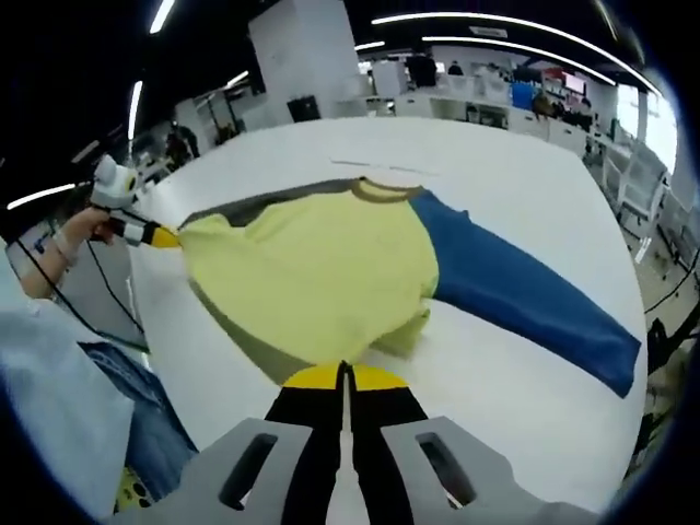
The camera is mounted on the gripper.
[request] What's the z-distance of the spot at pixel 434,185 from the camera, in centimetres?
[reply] 39.1 centimetres
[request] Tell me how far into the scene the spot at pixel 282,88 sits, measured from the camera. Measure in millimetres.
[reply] 2454 millimetres
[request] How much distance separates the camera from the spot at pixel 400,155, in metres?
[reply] 0.525 metres
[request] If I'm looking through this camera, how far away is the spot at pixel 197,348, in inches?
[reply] 9.0 inches
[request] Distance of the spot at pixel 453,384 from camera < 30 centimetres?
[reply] Yep
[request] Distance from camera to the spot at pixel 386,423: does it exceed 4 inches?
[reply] Nope
